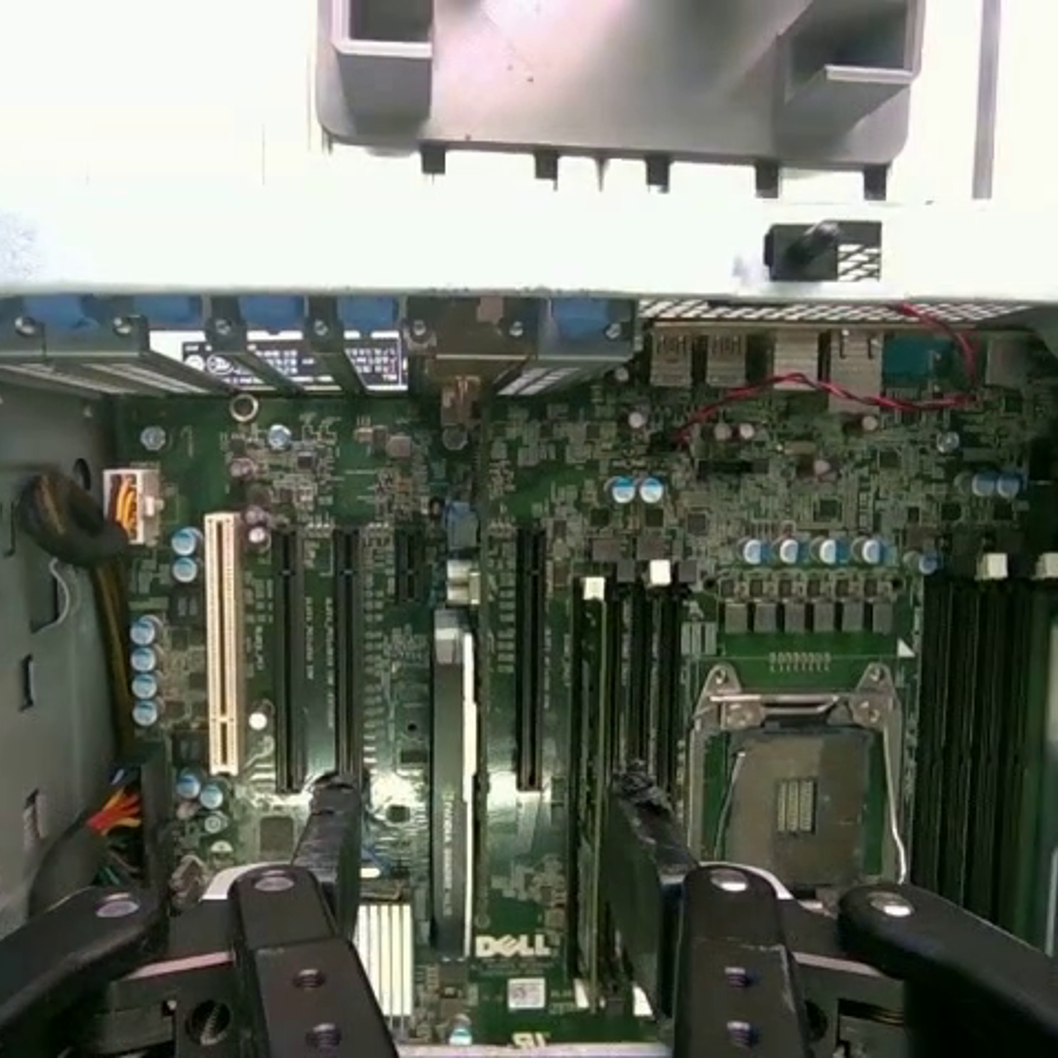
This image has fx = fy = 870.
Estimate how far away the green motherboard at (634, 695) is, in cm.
30.3
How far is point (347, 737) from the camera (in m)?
0.298
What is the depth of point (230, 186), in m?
0.138
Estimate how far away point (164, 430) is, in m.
0.288
